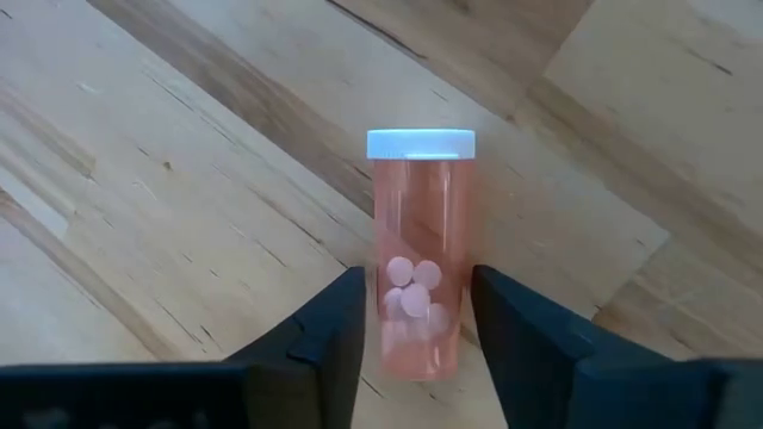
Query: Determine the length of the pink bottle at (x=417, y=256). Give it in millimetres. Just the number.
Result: 66
